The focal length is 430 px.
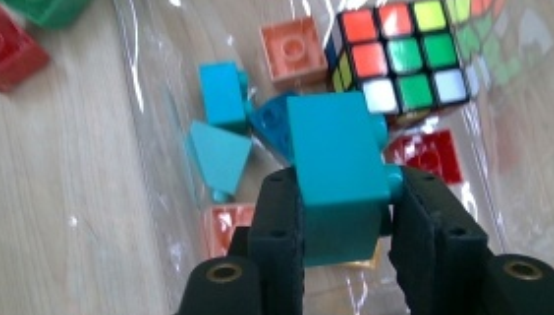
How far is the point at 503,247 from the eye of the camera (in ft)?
0.80

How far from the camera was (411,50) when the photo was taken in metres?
0.20

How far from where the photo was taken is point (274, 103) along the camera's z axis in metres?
0.22

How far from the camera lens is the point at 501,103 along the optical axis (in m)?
0.26

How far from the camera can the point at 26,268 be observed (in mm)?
228

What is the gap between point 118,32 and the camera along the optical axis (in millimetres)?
255

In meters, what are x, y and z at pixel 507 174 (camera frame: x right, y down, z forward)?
(0.144, 0.010, 0.255)

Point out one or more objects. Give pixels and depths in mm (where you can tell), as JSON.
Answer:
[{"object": "colour cube", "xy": [397, 58], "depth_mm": 202}, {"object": "teal brick", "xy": [336, 166]}]

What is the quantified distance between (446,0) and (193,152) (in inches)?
5.78

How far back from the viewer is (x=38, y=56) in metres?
0.24

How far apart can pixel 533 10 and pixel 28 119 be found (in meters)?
0.32

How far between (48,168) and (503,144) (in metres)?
0.27

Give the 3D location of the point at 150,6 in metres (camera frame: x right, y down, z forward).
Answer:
(-0.073, -0.088, 0.259)

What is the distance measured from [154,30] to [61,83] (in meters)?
0.06

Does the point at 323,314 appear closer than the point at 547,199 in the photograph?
Yes

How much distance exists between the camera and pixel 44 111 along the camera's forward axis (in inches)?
9.60

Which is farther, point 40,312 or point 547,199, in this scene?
point 547,199

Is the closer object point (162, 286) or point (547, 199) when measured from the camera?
point (162, 286)
